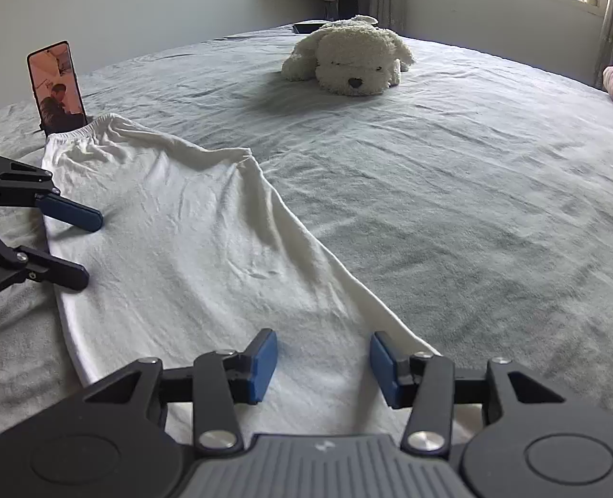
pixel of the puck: Not visible.
garment position in the image: (x=185, y=241)
